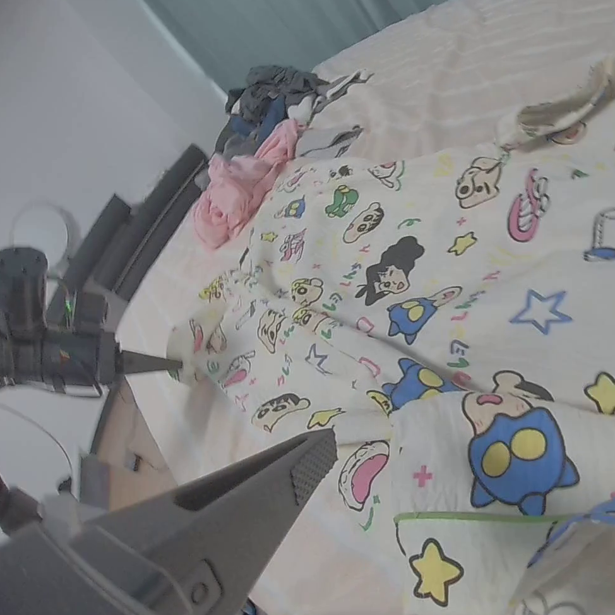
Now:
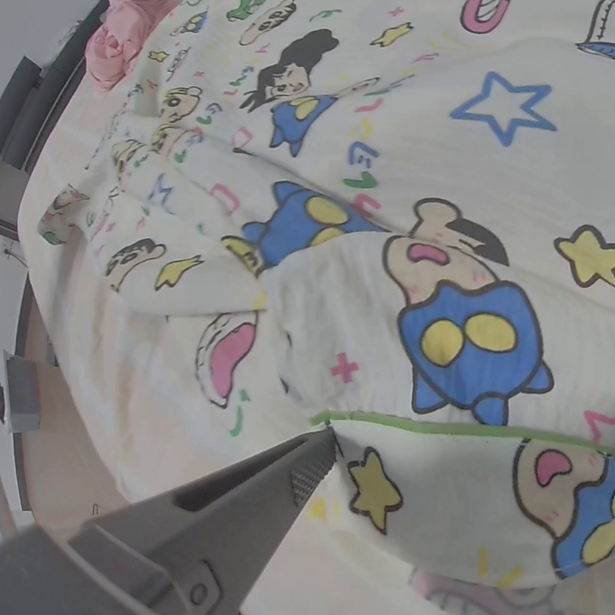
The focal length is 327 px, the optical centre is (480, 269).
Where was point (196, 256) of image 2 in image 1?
[337, 408]
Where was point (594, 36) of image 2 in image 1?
[596, 244]
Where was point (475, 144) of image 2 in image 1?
[527, 337]
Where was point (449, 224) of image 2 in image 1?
[516, 385]
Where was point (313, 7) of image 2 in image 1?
[397, 215]
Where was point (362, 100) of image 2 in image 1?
[454, 311]
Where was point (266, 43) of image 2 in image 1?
[367, 243]
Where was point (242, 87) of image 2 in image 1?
[354, 280]
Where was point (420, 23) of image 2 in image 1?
[480, 234]
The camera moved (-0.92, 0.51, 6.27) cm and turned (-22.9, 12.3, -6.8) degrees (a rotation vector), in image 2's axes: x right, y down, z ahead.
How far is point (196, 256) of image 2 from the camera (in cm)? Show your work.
Match in image 1: (337, 408)
Lens distortion: too large to triangulate
Estimated depth ~ 10.4 cm
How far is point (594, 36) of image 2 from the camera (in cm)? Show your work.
Match in image 1: (596, 244)
Lens distortion: too large to triangulate
Estimated depth ~ 9.6 cm
